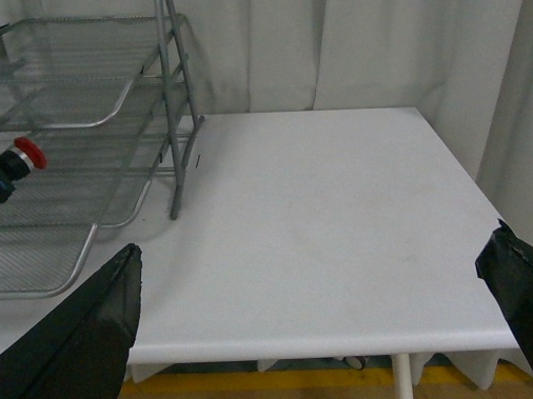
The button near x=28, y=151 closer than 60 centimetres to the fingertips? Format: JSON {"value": true}
